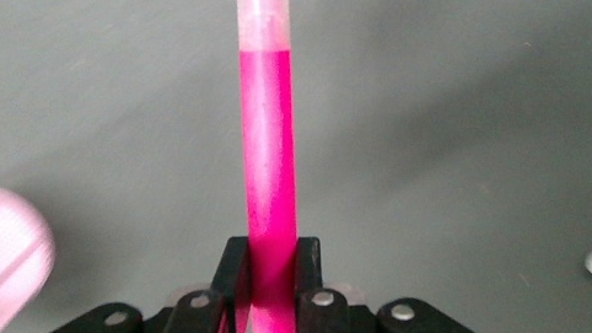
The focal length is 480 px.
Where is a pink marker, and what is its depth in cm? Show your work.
Location: (268, 164)
Edge pixels: (242, 139), (294, 137)
Size in pixels = sqrt((294 - 242)**2 + (139 - 137)**2) = 52 px
Real size ~ 1.6 cm
Depth = focal length * real size / size in pixels = 480 * 1.6 / 52 = 14.8 cm
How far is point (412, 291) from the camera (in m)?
0.30
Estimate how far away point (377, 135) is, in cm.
27.6
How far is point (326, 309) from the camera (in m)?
0.11
